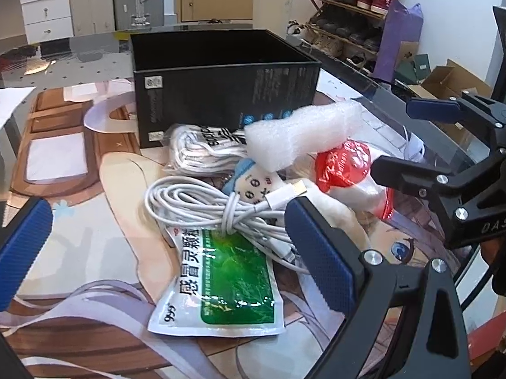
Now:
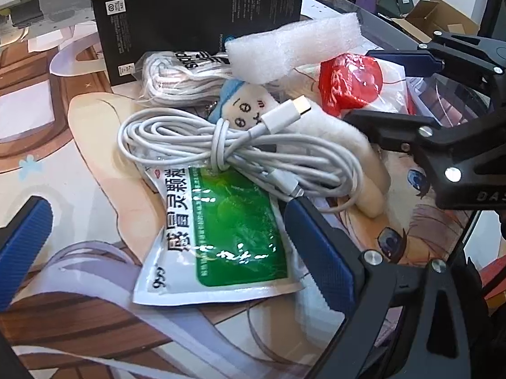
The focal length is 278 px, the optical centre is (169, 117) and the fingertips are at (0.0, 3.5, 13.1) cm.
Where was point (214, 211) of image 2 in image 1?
[219, 266]
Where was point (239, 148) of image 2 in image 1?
[246, 218]
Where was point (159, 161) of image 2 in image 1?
[178, 222]
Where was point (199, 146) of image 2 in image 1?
[213, 214]
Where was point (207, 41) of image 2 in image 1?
[229, 120]
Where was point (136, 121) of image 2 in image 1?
[161, 185]
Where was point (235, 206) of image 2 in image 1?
[236, 264]
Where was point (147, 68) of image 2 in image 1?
[175, 140]
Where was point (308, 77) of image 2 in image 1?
[312, 158]
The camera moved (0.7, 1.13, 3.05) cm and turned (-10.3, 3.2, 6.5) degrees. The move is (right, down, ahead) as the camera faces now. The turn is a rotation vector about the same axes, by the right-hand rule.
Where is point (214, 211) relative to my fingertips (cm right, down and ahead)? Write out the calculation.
In image 1: (219, 266)
Lens distortion: too large to triangulate
Depth ≈ 12.0 cm
Right of the camera ≈ 2.0 cm
Down from the camera ≈ 4.2 cm
Offset = (right, down, depth) - fingertips = (2.0, 4.2, 12.0) - (0.0, 3.5, 13.1) = (2.0, 0.7, -1.1) cm
Between the fingers? maybe
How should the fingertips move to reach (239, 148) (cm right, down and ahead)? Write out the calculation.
In image 1: (246, 218)
Lens distortion: small
With the camera's turn undone = (246, 218) rotated by (10.3, -3.2, -6.5) degrees = (234, 156)
Parallax in y = 156 - 148 = 8 px, too small to triangulate
Depth ≈ 12.7 cm
Right of the camera = (x - centre x) * depth / focal length = (239 - 169) * 12.7 / 278 = 3.2 cm
Down from the camera = (y - centre y) * depth / focal length = (148 - 117) * 12.7 / 278 = 1.4 cm
Offset = (right, down, depth) - fingertips = (3.2, 1.4, 12.7) - (0.0, 3.5, 13.1) = (3.2, -2.1, -0.4) cm
Between the fingers? no
